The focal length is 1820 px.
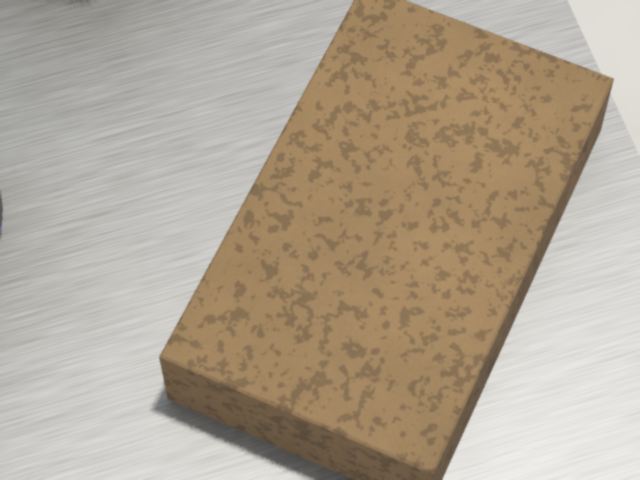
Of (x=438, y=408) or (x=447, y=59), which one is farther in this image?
(x=447, y=59)

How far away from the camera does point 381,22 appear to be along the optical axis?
0.644 meters

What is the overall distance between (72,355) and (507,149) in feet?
0.540

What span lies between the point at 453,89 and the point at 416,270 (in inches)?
2.81

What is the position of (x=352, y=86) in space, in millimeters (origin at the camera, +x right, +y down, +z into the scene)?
(11, -53, 632)

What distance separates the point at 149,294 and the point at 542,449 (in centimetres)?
14.6

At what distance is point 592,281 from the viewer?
63.7 centimetres

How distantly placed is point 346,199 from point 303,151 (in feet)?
0.077

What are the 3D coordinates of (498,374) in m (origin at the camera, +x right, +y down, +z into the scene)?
(0.061, 0.046, 0.621)

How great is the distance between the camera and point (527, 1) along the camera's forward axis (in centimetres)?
69.2

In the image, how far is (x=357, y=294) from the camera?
0.595m

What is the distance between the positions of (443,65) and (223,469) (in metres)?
0.159

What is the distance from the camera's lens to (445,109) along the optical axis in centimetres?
62.7

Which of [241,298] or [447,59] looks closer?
[241,298]

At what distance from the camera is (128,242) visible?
64.6 centimetres

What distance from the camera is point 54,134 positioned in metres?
0.666

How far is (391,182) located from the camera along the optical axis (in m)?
0.614

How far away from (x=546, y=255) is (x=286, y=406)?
0.397 ft

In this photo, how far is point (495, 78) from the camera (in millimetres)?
633

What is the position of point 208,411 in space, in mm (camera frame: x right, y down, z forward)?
(-37, 57, 609)

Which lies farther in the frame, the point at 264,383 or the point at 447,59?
the point at 447,59
